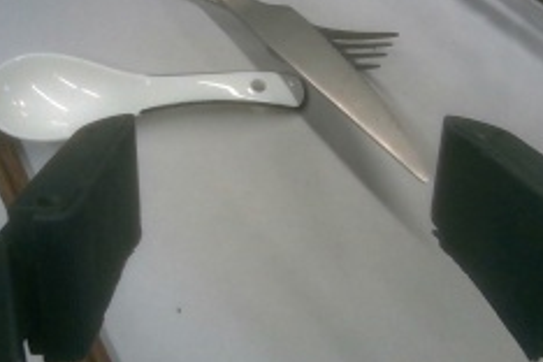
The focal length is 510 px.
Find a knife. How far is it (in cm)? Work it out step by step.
Location: (286, 33)
Opposite edges: (265, 42), (293, 10)
Size in the image = √((293 - 265)² + (42 - 10)²) = 43 px
Actual size ≈ 1.9 cm
Distance = focal length · actual size / size in the image = 510 · 1.9 / 43 = 22.5 cm
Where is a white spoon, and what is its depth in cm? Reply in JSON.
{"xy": [52, 93], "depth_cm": 21.6}
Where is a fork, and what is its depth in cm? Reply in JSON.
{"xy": [363, 45], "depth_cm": 22.5}
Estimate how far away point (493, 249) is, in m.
0.082
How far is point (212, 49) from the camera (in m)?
0.234
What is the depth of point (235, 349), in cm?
17.7
